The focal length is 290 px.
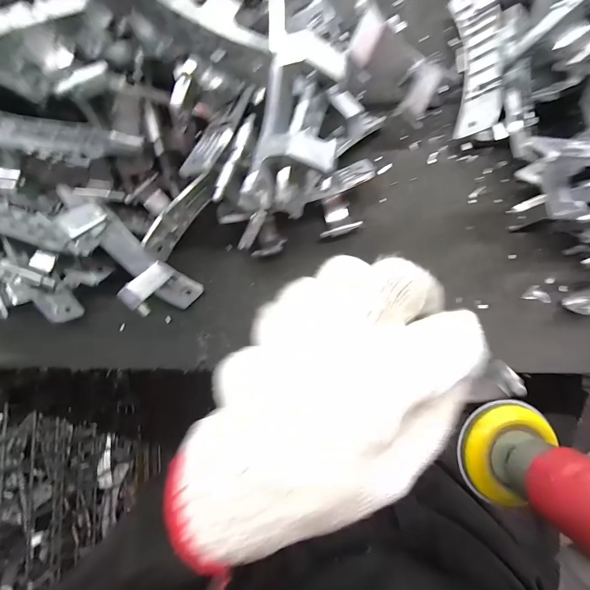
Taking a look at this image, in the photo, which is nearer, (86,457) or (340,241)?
(340,241)

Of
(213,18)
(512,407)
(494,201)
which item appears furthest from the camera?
(494,201)

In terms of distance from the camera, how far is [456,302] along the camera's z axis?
0.28m

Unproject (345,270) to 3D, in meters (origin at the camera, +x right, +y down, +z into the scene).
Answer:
(0.024, -0.012, 0.141)

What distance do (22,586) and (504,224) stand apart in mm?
910

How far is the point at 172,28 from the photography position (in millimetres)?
185

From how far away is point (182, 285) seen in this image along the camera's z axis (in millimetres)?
303

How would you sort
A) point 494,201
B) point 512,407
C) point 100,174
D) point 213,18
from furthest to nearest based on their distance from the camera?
point 494,201 > point 100,174 > point 512,407 > point 213,18

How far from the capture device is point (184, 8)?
174 mm

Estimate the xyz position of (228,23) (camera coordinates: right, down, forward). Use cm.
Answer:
(-4.0, -16.4, 17.7)

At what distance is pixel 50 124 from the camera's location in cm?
23.4

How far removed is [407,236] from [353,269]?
17.9cm

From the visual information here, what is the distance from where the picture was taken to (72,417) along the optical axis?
1.996ft

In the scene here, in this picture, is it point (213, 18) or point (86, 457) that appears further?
point (86, 457)

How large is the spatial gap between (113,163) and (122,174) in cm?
1.3

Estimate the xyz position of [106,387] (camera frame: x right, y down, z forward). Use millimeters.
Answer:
(-428, 210, 670)

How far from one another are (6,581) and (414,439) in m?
0.74

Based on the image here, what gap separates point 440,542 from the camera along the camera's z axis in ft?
0.90

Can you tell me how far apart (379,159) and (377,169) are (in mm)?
11

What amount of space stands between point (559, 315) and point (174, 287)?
14.33 inches

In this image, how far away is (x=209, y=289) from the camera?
0.31 meters

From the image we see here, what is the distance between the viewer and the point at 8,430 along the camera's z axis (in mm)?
493

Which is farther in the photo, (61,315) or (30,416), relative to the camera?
(30,416)
